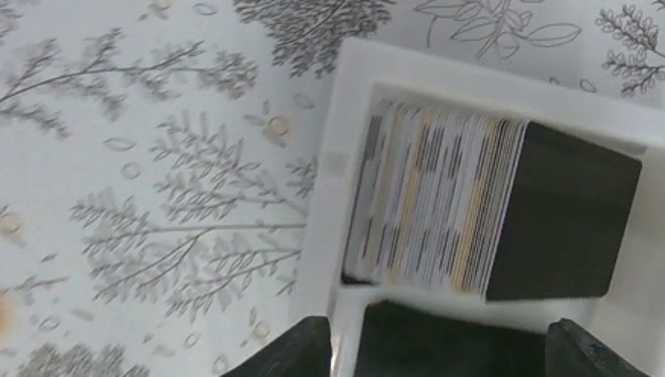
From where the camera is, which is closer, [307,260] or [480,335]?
[307,260]

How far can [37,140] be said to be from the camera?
285 mm

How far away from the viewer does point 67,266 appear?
0.287 m

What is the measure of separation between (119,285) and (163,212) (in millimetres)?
36

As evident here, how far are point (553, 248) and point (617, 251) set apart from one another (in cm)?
4.6

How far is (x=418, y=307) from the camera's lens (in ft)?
0.860

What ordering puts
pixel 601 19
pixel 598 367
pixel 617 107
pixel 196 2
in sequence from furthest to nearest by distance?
1. pixel 196 2
2. pixel 601 19
3. pixel 617 107
4. pixel 598 367

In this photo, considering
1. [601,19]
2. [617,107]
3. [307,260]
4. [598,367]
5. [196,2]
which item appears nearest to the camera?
[598,367]

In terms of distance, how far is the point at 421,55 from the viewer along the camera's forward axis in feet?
0.603

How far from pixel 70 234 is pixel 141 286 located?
0.035 m

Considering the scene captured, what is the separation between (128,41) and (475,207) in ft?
0.524

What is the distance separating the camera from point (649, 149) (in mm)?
182

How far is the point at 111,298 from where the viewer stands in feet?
0.934

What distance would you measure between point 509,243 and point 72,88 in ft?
0.614

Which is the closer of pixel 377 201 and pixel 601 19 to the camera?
pixel 377 201

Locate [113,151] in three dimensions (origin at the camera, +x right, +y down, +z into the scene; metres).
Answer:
(-0.085, -0.014, 0.280)

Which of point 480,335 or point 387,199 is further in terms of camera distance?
point 480,335

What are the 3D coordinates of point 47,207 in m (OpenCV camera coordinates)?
(-0.113, 0.009, 0.286)

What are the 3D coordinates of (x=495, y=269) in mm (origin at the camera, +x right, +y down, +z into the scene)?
(48, 24, 186)

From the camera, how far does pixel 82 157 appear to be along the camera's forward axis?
0.283m

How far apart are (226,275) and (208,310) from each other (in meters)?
0.017

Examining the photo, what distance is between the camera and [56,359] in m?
0.290

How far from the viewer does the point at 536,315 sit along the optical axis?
0.252m
